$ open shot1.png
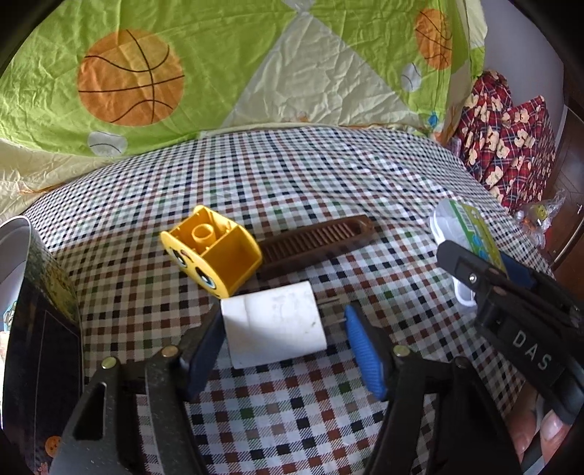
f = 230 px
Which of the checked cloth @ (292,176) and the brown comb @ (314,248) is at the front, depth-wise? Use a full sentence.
Of the brown comb @ (314,248) and the checked cloth @ (292,176), the one nearer the lens is the brown comb.
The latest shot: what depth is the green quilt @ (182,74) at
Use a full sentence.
The z-distance from the camera to the green quilt @ (182,74) is 7.9 inches.
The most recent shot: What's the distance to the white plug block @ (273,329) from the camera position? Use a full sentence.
From the lens, the white plug block @ (273,329) is about 4.0 inches away.
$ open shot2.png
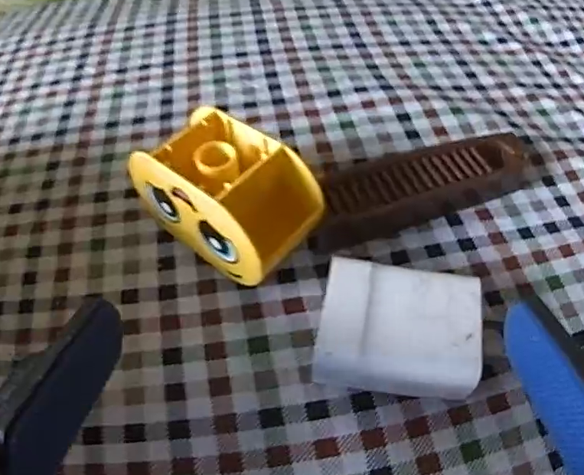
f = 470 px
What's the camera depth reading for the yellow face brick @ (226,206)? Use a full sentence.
The yellow face brick @ (226,206) sits 5.1 inches from the camera.
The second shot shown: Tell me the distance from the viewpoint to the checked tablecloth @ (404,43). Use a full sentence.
The depth of the checked tablecloth @ (404,43) is 10.2 inches.
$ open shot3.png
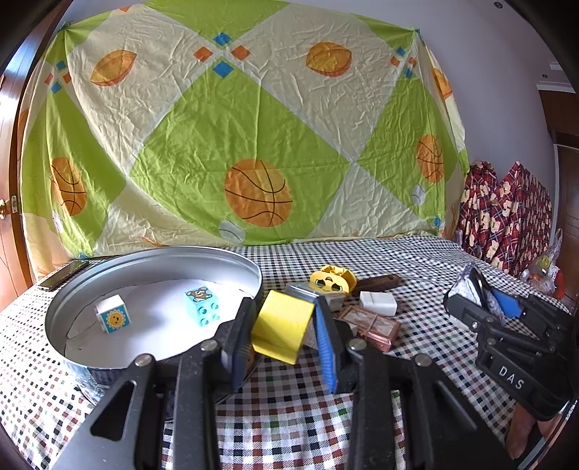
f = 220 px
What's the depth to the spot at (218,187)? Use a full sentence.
The spot at (218,187) appears at a camera distance of 18.2 inches.
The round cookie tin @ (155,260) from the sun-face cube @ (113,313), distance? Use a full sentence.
The 3D distance between the round cookie tin @ (155,260) and the sun-face cube @ (113,313) comes to 5.3 inches.
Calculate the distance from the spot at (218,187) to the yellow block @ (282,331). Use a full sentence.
The vector from the spot at (218,187) to the yellow block @ (282,331) has a length of 16.7 inches.
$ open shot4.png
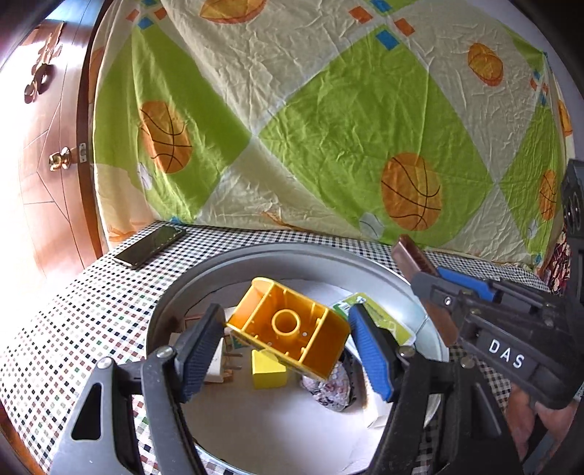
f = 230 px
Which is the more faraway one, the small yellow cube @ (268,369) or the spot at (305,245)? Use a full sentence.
In this photo, of the small yellow cube @ (268,369) and the spot at (305,245), the more distant one is the spot at (305,245).
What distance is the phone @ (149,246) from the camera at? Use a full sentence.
The camera is separated from the phone @ (149,246) by 14.7 inches.
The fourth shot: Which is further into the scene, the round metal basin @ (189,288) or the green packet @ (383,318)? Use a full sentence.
Between the round metal basin @ (189,288) and the green packet @ (383,318), the one lying at greater depth is the round metal basin.
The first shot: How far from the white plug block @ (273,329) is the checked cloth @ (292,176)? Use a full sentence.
distance from the checked cloth @ (292,176) to the white plug block @ (273,329) is roughly 7.3 inches
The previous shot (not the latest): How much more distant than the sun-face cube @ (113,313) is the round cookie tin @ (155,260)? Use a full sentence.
The difference in camera distance, the round cookie tin @ (155,260) minus the sun-face cube @ (113,313), is 4.8 inches.
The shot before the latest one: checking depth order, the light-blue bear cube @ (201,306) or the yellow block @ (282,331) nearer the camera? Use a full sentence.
Between the light-blue bear cube @ (201,306) and the yellow block @ (282,331), the one more in the foreground is the yellow block.
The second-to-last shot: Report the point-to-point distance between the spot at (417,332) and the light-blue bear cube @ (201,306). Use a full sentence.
distance from the spot at (417,332) to the light-blue bear cube @ (201,306) is roughly 10.3 inches
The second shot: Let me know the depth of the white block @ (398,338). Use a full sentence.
From the look of it, the white block @ (398,338) is 5.0 inches from the camera.
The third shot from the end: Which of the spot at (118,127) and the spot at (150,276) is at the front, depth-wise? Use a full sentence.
Between the spot at (118,127) and the spot at (150,276), the one that comes first in depth is the spot at (150,276).
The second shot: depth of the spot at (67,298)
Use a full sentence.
The spot at (67,298) lies at roughly 6.2 inches from the camera.
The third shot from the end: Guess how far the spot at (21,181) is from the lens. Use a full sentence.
The distance between the lens and the spot at (21,181) is 7.5 inches.
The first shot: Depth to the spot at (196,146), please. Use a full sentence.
The spot at (196,146) has a depth from the camera of 11.3 inches.
